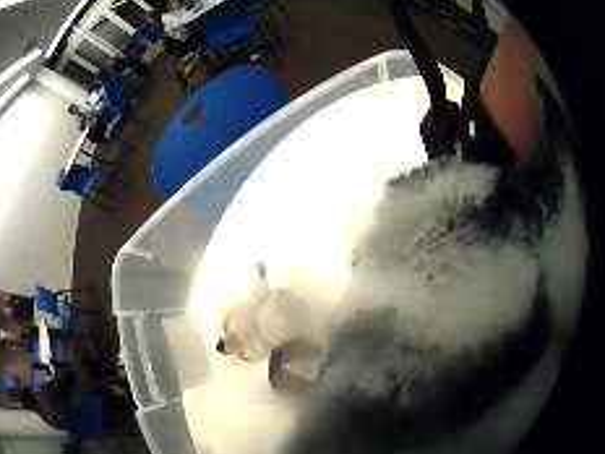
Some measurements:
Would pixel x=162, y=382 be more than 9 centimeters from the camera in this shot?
Yep.

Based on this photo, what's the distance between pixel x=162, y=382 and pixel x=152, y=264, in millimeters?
Somewhere around 164 millimeters.

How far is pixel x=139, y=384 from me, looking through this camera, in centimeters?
About 14 centimeters from the camera.

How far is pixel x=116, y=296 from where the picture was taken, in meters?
0.17 meters or so.

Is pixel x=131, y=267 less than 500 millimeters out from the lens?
Yep.

